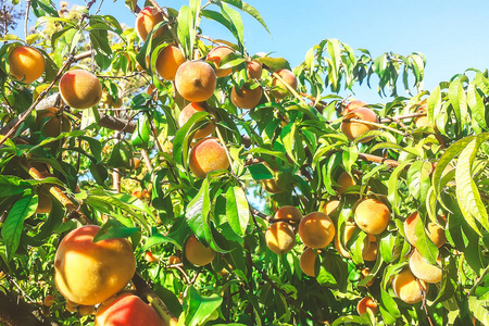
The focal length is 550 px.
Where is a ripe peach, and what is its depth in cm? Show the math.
Position in the image: (92, 266)
Opposite edges: (55, 273), (135, 259)
Span in the image = sqrt((135 - 55)**2 + (273 - 259)**2) = 81 px
Physical span ~ 8.0 cm
Distance from the camera = focal length * physical span / span in the image = 550 * 8.0 / 81 = 54.3 cm
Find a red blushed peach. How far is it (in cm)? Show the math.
Position in the image: (80, 89)
Opposite edges: (60, 80), (101, 97)
Span in the image = sqrt((101 - 60)**2 + (97 - 80)**2) = 44 px
Physical span ~ 7.0 cm
Distance from the camera = focal length * physical span / span in the image = 550 * 7.0 / 44 = 87.5 cm
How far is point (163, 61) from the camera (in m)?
0.853
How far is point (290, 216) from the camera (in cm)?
102.2
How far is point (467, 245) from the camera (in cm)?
72.7
